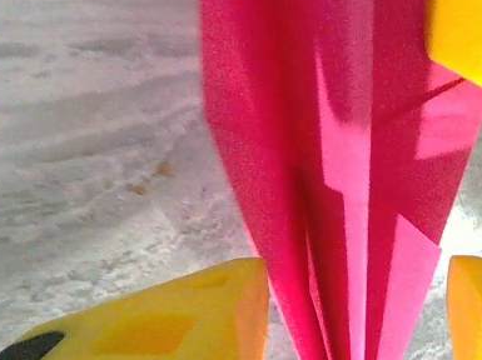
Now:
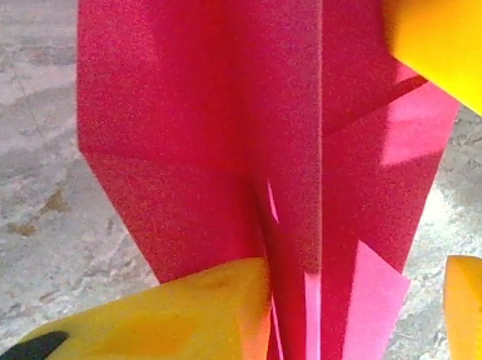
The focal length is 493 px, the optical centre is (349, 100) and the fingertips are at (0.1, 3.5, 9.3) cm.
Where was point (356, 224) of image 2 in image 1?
[397, 201]
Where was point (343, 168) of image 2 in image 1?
[389, 153]
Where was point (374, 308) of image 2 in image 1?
[413, 276]
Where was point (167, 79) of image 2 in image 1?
[255, 73]
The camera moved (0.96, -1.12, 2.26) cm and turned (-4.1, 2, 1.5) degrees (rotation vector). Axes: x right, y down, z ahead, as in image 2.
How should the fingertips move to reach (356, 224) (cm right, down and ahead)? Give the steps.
In image 1: (397, 201)
Lens distortion: small
Without the rotation = (397, 201) rotated by (4.1, -2, -1.5) degrees = (381, 163)
Disparity in y = 163 − 224 = -61 px
Pixels from centre = 163 − 100 = 63 px
Depth = (focal length × move down − pixels from centre × move ahead) ÷ disparity = (493 × (-1.12) − 63 × 2.26) ÷ (-61) = (-552.16 − 142.38) ÷ (-61) = -694.54 ÷ (-61) = 11.4 cm
Right of the camera = (x − centre x) × depth ÷ focal length = (356 − 349) × 11.4 ÷ 493 = 0.2 cm
Down from the camera = (y − centre y) × depth ÷ focal length = (224 − 100) × 11.4 ÷ 493 = 2.9 cm
From the fingertips = (right, down, depth) − fingertips = (0.2, 2.9, 11.4) − (0.1, 3.5, 9.3) = (0.1, -0.6, 2.1) cm
Is that point where the fingertips would close? no
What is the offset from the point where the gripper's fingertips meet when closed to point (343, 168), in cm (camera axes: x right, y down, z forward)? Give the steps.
In image 1: (389, 153)
Lens distortion: small
Without the rotation = (389, 153) rotated by (4.1, -2, -1.5) degrees = (372, 117)
Disparity in y = 117 − 168 = -51 px
Pixels from centre = 117 − 100 = 17 px
Depth = (focal length × move down − pixels from centre × move ahead) ÷ disparity = (493 × (-1.12) − 17 × 2.26) ÷ (-51) = (-552.16 − 38.42) ÷ (-51) = -590.58 ÷ (-51) = 11.6 cm
Right of the camera = (x − centre x) × depth ÷ focal length = (343 − 349) × 11.6 ÷ 493 = -0.1 cm
Down from the camera = (y − centre y) × depth ÷ focal length = (168 − 100) × 11.6 ÷ 493 = 1.6 cm
From the fingertips = (right, down, depth) − fingertips = (-0.1, 1.6, 11.6) − (0.1, 3.5, 9.3) = (-0.2, -1.9, 2.3) cm
Is that point where the fingertips would close? no
